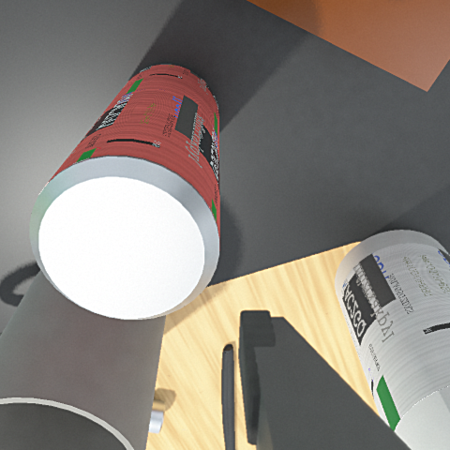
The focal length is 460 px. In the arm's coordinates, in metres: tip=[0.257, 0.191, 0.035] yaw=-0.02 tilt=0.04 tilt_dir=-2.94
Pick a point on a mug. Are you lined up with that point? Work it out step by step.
Mug: at (52, 372)
Where the gripper would land: (94, 253)
Error right in the image ≈ -0.036 m
Error up in the image ≈ -0.086 m
Image right, in the arm's axes = (cos(yaw), sin(yaw)) = (cos(-0.02), sin(-0.02)) = (1.000, -0.020)
Image up, in the arm's axes = (-sin(yaw), cos(yaw)) = (0.020, 1.000)
Move = error right * image right + error up * image up = -0.036 * (1.000, -0.020) + (-0.086) * (0.020, 1.000) = (-0.038, -0.085) m
Goal = tip + move = (0.257, 0.191) + (-0.038, -0.085) = (0.219, 0.106) m
Distance to move = sqrt((-0.038)^2 + (-0.085)^2) = 0.093 m
Lined up (within 0.02 m)? 0.093 >= 0.02, so no
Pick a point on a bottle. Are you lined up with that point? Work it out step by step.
Bottle: at (422, 340)
Where the gripper would land: (94, 253)
Error right in the image ≈ 0.122 m
Error up in the image ≈ -0.073 m
Image right, in the arm's axes = (cos(yaw), sin(yaw)) = (cos(-0.02), sin(-0.02)) = (1.000, -0.020)
Image up, in the arm's axes = (-sin(yaw), cos(yaw)) = (0.020, 1.000)
Move = error right * image right + error up * image up = 0.122 * (1.000, -0.020) + (-0.073) * (0.020, 1.000) = (0.121, -0.075) m
Goal = tip + move = (0.257, 0.191) + (0.121, -0.075) = (0.378, 0.116) m
Distance to move = sqrt(0.121^2 + (-0.075)^2) = 0.142 m
Lined up (within 0.02 m)? 0.142 >= 0.02, so no
